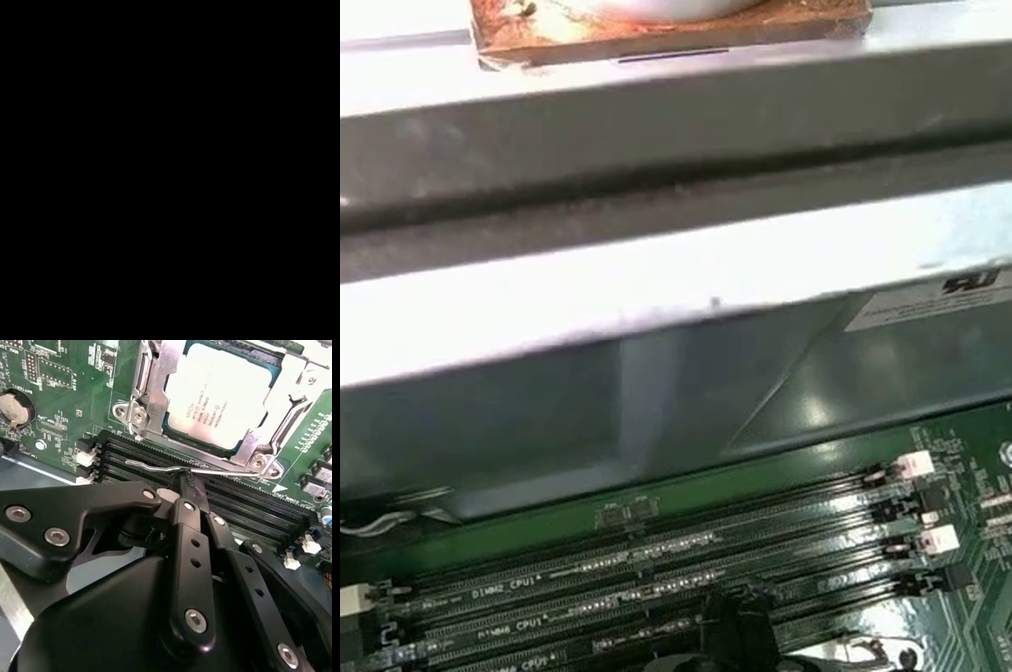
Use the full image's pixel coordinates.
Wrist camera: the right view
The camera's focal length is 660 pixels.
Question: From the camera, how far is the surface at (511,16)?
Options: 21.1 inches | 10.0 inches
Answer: 10.0 inches

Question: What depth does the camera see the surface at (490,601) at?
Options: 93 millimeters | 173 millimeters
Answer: 173 millimeters

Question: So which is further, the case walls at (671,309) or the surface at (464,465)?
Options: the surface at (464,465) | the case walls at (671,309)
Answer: the surface at (464,465)

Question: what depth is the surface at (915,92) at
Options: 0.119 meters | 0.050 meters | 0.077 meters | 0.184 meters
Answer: 0.050 meters

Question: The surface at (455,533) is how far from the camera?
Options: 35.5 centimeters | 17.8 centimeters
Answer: 17.8 centimeters

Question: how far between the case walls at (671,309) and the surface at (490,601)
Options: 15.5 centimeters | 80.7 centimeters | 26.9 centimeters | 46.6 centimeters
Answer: 15.5 centimeters

